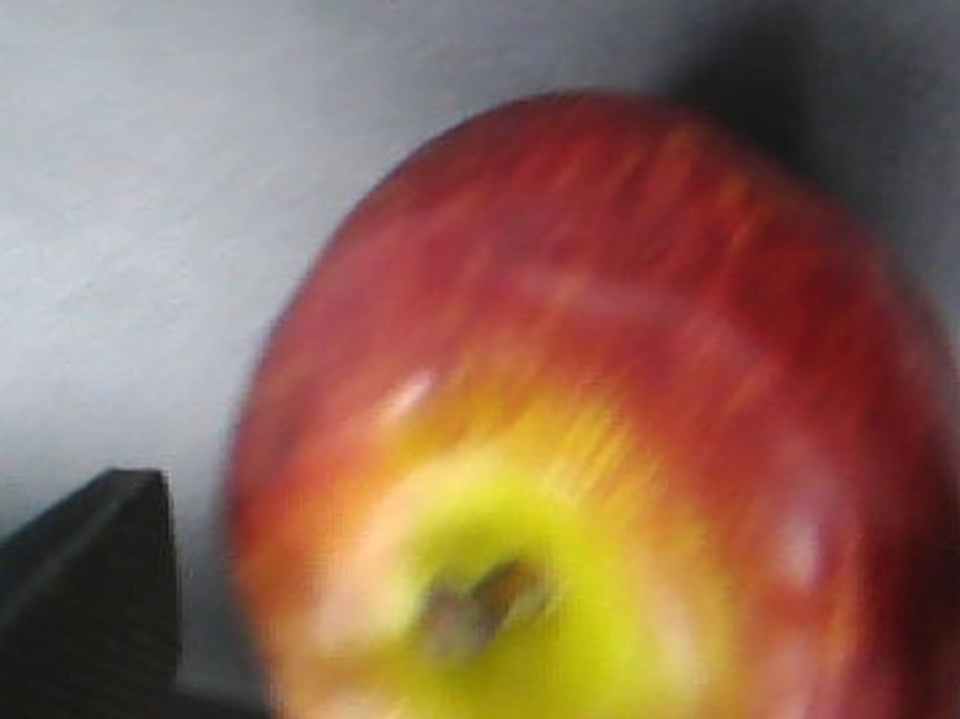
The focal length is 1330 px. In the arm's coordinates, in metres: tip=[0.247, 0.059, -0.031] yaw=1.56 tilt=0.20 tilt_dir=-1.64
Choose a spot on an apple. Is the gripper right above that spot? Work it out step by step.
Apple: at (597, 490)
Where the gripper would land: (634, 575)
Error right in the image ≈ 0.000 m
Error up in the image ≈ 0.015 m
Image right, in the arm's axes = (cos(yaw), sin(yaw)) = (cos(1.56), sin(1.56)) = (0.011, 1.000)
Image up, in the arm's axes = (-sin(yaw), cos(yaw)) = (-1.000, 0.011)
Move = error right · image right + error up · image up = 0.000 · (0.011, 1.000) + 0.015 · (-1.000, 0.011) = (-0.015, 0.000) m
Target = tip + move = (0.247, 0.059) + (-0.015, 0.000) = (0.232, 0.059) m
Distance to move = √((-0.015)² + 0.000²) = 0.015 m
Lined up (within 0.02 m)? 0.015 < 0.02, so yes
